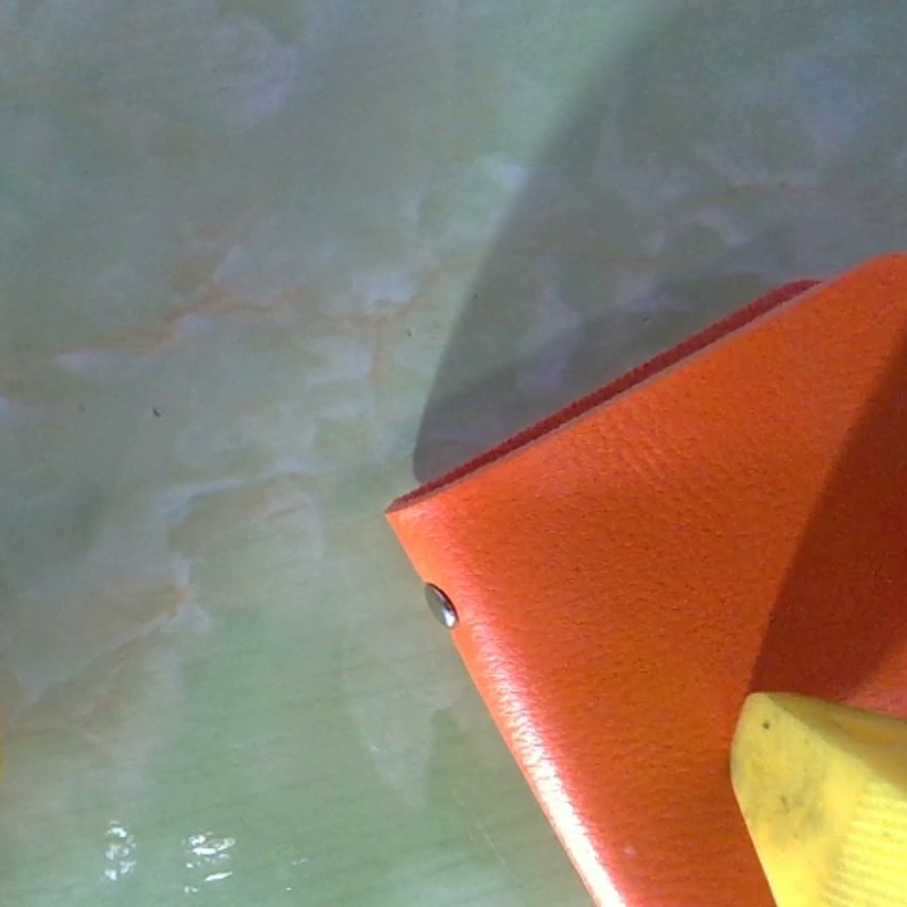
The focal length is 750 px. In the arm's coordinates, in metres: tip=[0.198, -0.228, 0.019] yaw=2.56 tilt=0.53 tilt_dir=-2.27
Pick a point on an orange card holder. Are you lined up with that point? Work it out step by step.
Orange card holder: pixel (728, 528)
Spot straight below the gripper: (358, 667)
Offset right in the picture ~ 0.043 m
Offset up in the picture ~ 0.021 m
Picture right, in the arm's axes = (cos(yaw), sin(yaw)) = (cos(2.56), sin(2.56)) = (-0.836, 0.549)
Picture up, in the arm's axes = (-sin(yaw), cos(yaw)) = (-0.549, -0.836)
Move = offset right * picture right + offset up * picture up = 0.043 * (-0.836, 0.549) + 0.021 * (-0.549, -0.836) = (-0.047, 0.006) m
Goal = tip + move = (0.198, -0.228) + (-0.047, 0.006) = (0.151, -0.222) m
Distance to move = sqrt((-0.047)**2 + 0.006**2) = 0.047 m
Lined up (within 0.02 m)? 0.047 >= 0.02, so no
